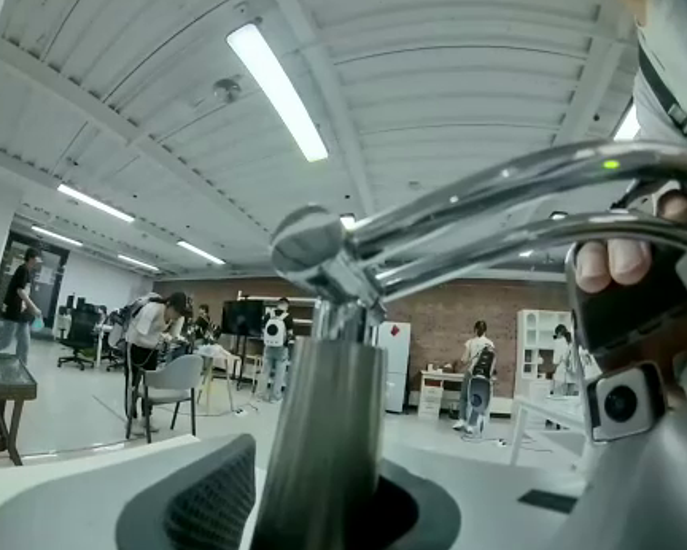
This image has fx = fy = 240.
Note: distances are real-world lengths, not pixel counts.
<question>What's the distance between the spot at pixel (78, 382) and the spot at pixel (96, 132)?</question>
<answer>I'd say 3.16 meters.</answer>
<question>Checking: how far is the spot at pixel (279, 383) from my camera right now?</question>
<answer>3.33 meters from the camera.</answer>
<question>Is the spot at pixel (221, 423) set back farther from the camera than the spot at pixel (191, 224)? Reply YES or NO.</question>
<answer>NO</answer>
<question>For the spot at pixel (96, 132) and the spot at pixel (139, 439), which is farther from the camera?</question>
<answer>The more distant is the spot at pixel (96, 132).</answer>
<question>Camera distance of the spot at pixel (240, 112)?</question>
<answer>Looks like 1.84 meters.</answer>
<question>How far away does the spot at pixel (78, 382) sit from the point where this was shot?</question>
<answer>1.68 meters from the camera.</answer>
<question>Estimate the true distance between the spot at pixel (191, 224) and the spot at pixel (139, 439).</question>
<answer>Roughly 3.67 meters in a straight line.</answer>
